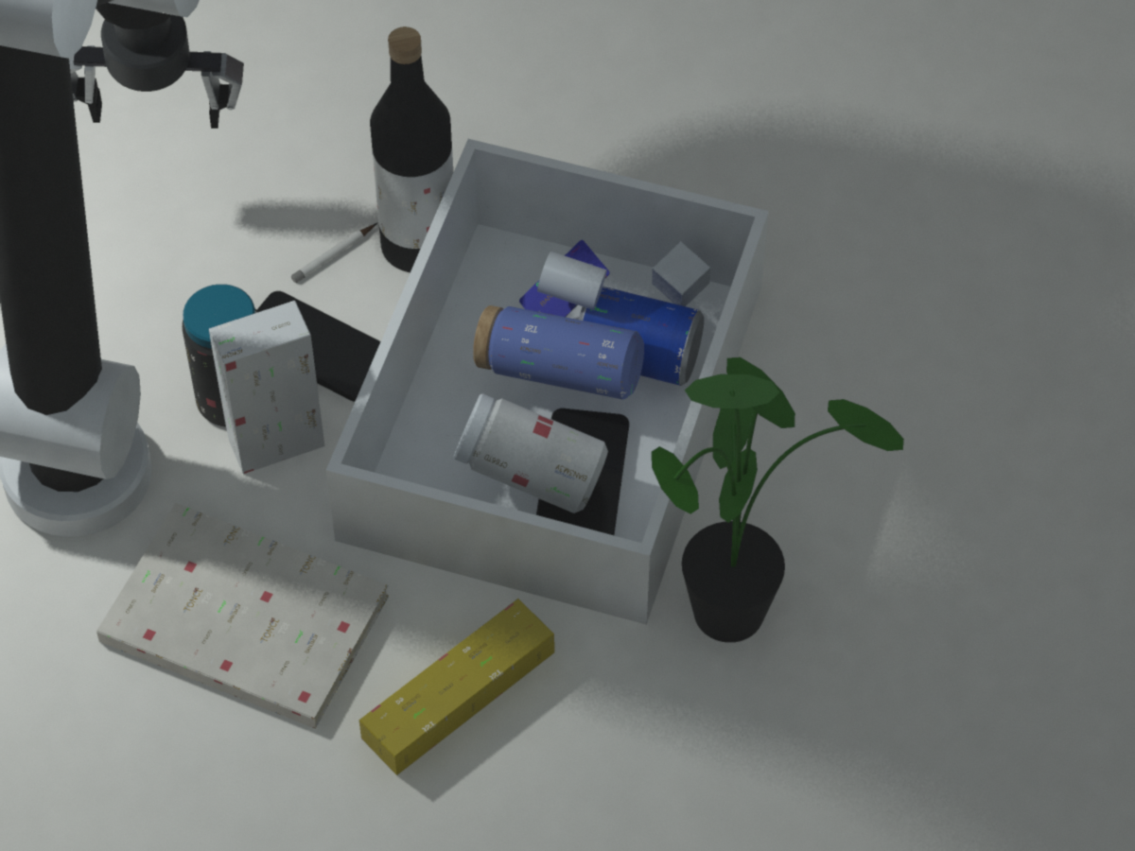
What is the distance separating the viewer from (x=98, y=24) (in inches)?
117.17

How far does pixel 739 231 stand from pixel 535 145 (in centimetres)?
28.4

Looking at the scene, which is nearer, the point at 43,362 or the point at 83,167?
the point at 43,362

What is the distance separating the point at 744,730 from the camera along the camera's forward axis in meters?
2.509

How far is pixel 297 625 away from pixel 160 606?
126mm

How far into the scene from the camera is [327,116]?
9.531ft

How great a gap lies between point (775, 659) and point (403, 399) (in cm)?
44.2

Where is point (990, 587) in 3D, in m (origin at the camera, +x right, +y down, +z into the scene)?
(0.387, 0.148, 2.591)

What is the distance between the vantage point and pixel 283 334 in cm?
252.8

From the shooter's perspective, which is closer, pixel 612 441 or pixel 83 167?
pixel 612 441

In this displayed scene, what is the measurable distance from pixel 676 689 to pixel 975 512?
1.110ft

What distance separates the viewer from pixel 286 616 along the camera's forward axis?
255.2 cm

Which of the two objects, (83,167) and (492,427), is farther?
(83,167)

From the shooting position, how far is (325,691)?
8.234 feet

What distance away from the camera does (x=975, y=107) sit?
9.555 ft

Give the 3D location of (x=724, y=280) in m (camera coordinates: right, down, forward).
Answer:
(0.154, -0.142, 2.775)

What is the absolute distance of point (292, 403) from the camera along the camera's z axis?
8.532 feet
